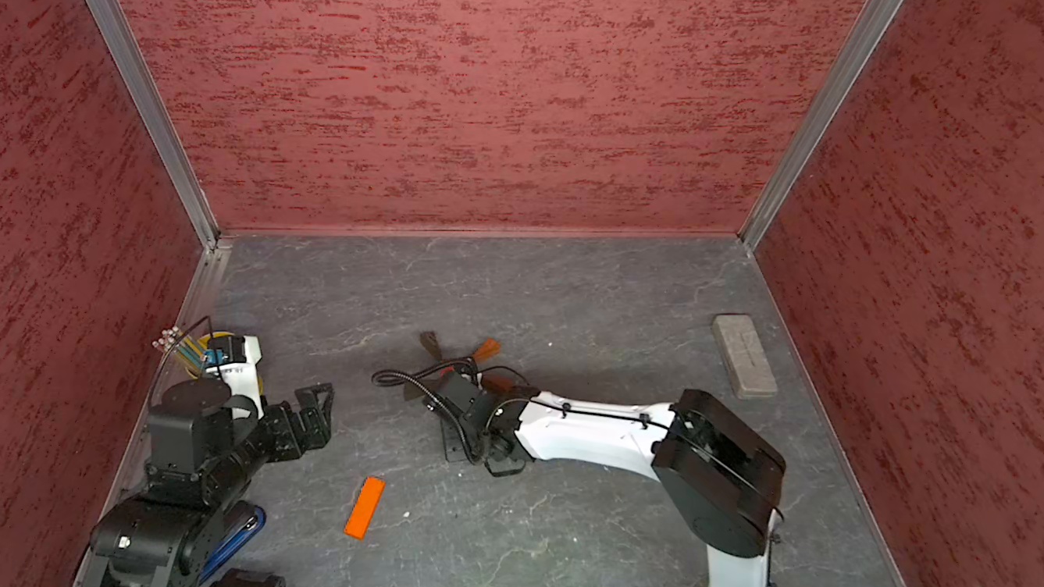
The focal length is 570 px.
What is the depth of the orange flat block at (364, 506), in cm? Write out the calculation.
Real size ≈ 9.4 cm
Edges: (351, 535), (378, 477)
Size in pixels = √((378 - 351)² + (535 - 477)²) = 64 px
Depth = focal length × real size / size in pixels = 570 × 9.4 / 64 = 83.7 cm
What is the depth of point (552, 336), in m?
1.071
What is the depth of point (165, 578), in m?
0.433
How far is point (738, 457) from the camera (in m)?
0.521
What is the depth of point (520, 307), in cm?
111.1
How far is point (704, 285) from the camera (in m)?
1.151
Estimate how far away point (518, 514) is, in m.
0.863
